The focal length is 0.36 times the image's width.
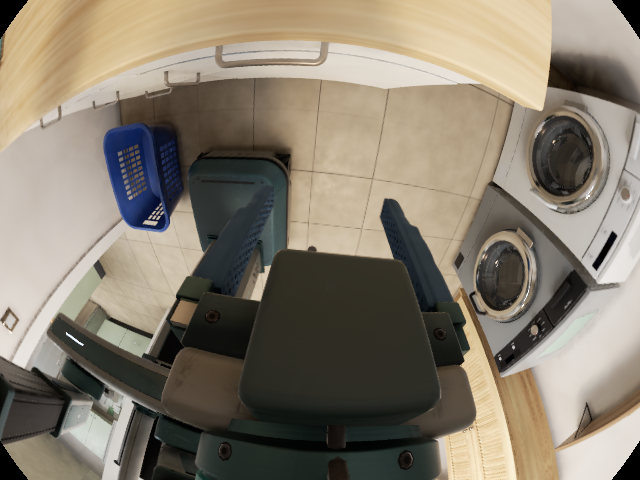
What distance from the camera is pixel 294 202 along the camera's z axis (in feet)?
3.884

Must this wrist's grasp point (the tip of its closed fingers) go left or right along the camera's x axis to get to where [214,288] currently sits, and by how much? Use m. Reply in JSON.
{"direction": "left", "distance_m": 0.047}

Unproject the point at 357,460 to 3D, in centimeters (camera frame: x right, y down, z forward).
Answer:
(0.6, 3.5, 2.4)

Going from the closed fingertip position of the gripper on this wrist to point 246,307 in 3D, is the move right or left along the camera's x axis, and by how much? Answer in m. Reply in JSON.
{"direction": "left", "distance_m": 0.028}

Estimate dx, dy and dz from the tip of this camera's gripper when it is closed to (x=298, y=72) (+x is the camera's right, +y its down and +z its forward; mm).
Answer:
(-71, -472, 385)

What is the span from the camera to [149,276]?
5.375 feet

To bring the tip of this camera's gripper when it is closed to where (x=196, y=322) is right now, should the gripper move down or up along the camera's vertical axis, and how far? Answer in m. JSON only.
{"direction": "down", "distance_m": 0.052}

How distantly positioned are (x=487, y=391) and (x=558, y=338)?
2.110 feet

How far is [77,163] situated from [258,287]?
1.445 metres

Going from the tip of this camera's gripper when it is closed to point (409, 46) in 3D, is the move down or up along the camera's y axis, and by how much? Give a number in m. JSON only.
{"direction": "up", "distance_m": 0.123}

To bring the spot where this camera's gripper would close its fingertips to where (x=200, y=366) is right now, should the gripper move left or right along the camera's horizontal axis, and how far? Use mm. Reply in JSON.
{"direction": "left", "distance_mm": 35}

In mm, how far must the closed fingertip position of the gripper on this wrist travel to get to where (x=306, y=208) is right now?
1048

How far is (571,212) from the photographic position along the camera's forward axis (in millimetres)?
483

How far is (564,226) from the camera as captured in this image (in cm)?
51.7

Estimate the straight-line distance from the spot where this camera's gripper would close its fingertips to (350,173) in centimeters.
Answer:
96.8

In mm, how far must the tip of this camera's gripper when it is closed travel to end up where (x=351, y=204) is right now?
1034

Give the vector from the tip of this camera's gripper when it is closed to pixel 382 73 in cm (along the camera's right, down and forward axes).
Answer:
(12.8, -32.9, 22.0)

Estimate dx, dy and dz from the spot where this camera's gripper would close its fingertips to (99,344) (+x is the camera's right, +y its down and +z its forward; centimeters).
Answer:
(-48.0, 25.3, 12.0)

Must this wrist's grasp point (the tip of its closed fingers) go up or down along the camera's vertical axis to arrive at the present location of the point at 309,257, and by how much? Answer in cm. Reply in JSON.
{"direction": "down", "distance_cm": 3.3}
